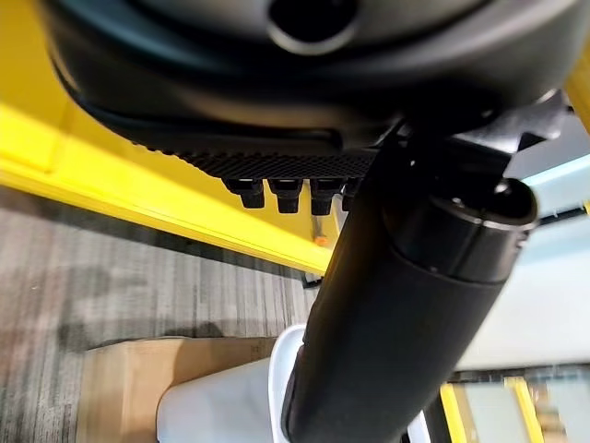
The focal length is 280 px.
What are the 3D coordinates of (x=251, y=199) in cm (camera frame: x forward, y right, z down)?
(14.0, -2.9, -1.6)

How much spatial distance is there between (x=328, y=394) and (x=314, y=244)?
2.917 ft

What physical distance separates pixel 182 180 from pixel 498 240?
62.4cm

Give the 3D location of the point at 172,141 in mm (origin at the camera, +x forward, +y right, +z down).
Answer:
(71, -35, -23)

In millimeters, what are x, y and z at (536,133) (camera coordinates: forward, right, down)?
(54, 44, -19)

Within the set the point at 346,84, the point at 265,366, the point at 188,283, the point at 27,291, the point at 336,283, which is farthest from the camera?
the point at 188,283

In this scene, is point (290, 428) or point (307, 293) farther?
point (307, 293)

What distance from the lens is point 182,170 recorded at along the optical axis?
60.0 cm

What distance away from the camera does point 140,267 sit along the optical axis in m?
0.662

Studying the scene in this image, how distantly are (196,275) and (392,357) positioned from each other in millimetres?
779

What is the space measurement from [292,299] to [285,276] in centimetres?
9.7

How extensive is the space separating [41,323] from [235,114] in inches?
26.01

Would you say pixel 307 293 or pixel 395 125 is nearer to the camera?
pixel 395 125

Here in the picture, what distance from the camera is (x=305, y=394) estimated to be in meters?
0.109

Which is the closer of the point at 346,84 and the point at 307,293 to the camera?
the point at 346,84

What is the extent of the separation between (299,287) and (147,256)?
0.631 m

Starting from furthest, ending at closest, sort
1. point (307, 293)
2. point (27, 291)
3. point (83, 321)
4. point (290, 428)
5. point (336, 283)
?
point (307, 293) → point (83, 321) → point (27, 291) → point (290, 428) → point (336, 283)

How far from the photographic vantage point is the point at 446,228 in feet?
0.211

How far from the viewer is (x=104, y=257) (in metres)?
0.606

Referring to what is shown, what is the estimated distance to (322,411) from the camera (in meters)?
0.106

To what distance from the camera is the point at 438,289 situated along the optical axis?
0.240 ft

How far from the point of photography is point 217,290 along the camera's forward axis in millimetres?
825

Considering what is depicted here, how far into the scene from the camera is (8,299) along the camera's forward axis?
0.467m
